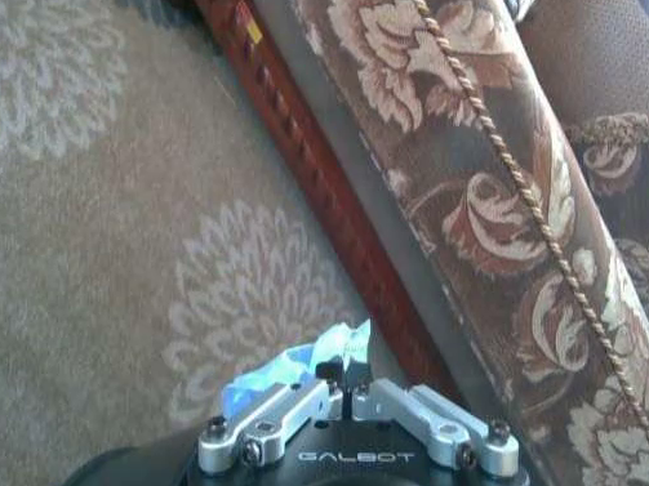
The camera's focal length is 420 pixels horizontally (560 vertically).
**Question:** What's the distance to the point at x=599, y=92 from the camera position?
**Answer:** 119.2 cm

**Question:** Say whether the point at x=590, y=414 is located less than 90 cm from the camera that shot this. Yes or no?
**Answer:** Yes

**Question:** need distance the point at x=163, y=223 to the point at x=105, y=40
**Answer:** 23.7 cm

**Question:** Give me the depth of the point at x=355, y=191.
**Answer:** 74.3 cm

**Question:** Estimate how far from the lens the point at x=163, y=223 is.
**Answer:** 63.1 cm

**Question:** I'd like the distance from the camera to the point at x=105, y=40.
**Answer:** 64.6 cm

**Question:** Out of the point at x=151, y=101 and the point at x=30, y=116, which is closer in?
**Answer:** The point at x=30, y=116

